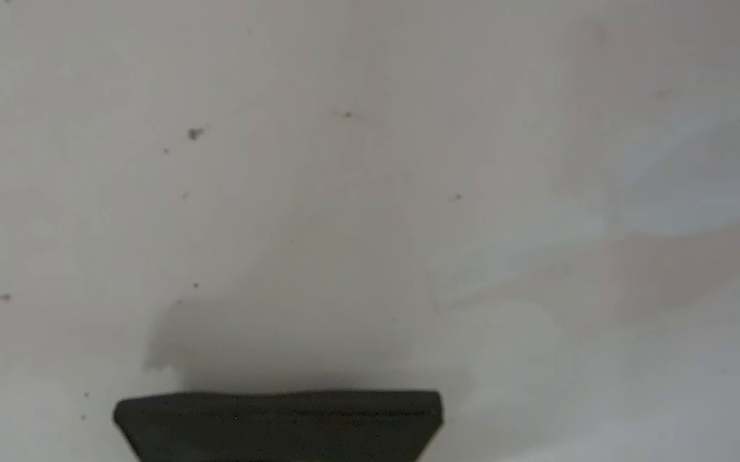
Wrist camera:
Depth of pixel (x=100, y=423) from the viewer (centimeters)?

~8.5 cm

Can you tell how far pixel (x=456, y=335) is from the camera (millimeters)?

~95 mm

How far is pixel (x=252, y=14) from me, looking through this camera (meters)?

~0.074 m

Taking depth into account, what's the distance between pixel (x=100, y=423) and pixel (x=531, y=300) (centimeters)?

~8.2 cm

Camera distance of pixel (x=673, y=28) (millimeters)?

~89 mm

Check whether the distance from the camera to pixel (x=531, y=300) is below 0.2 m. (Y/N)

Y

